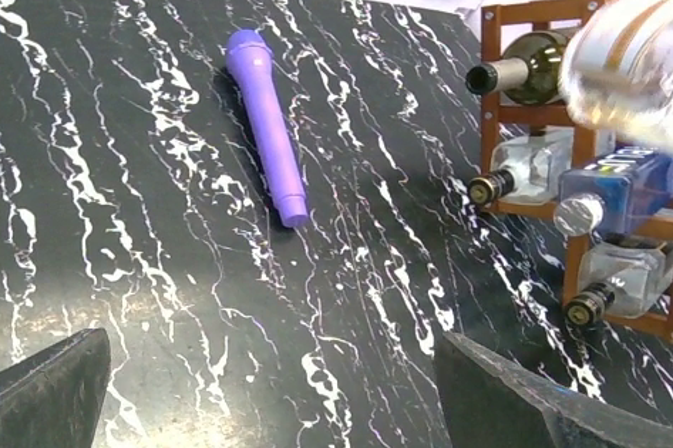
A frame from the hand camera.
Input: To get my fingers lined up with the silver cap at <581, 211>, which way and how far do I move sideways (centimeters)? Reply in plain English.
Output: The sideways correction needed to align the end effector with the silver cap at <581, 211> is 25.9 cm to the right.
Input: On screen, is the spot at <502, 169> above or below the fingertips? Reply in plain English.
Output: In the image, the spot at <502, 169> is above the fingertips.
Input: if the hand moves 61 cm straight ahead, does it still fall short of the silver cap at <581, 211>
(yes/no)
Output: no
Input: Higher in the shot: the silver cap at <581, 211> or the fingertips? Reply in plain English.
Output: The silver cap at <581, 211> is higher in the shot.
